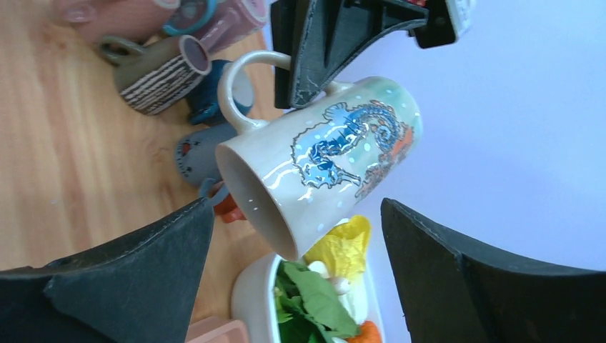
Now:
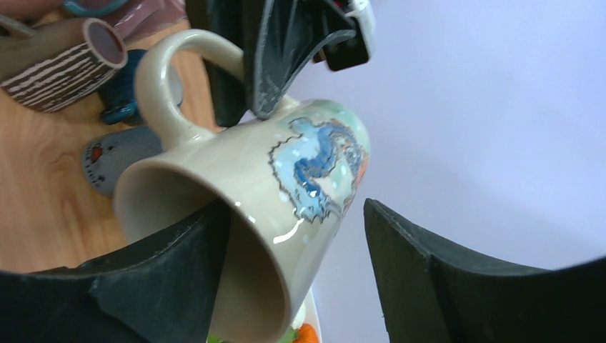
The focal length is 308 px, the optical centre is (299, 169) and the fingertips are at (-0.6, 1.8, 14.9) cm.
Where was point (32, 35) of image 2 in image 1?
[143, 52]
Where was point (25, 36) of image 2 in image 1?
[139, 53]
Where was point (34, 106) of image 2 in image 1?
[142, 109]
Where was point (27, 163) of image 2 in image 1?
[137, 155]
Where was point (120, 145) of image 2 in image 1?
[204, 141]
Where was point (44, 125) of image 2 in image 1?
[148, 125]
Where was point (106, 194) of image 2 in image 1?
[192, 183]
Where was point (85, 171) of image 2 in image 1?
[177, 163]
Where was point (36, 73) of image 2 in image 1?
[145, 83]
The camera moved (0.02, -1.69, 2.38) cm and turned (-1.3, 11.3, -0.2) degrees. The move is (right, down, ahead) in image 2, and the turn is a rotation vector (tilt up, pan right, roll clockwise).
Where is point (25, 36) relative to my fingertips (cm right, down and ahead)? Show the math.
Same point in image 1: (139, 53)
Lens distortion: small
Without the rotation = (139, 53) rotated by (1.3, -11.3, 0.2) degrees = (50, 27)
Shift in x = 50 - 25 = 25 px
Pixels from centre = 50 - 299 = -249 px
Depth = (focal length × move right - pixels from centre × move ahead) / shift = (308 × 0.02 - (-249) × 2.38) / 25 = (6.16 - (-592.62)) / 25 = 598.78 / 25 = 24.0 cm
Right of the camera ≈ -21.7 cm
Down from the camera ≈ -10.5 cm
Offset = (right, down, depth) - fingertips = (-21.7, -10.5, 24.0) - (-0.6, 1.8, 14.9) = (-21.1, -12.3, 9.1) cm
Between the fingers? no
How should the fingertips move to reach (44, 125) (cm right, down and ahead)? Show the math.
Same point in image 1: (148, 125)
Lens distortion: small, but the shift is too small to rely on once the turn is undone
Depth ≈ 27.5 cm
Right of the camera ≈ -23.1 cm
Down from the camera ≈ -4.0 cm
Offset = (right, down, depth) - fingertips = (-23.1, -4.0, 27.5) - (-0.6, 1.8, 14.9) = (-22.5, -5.8, 12.6) cm
Between the fingers? no
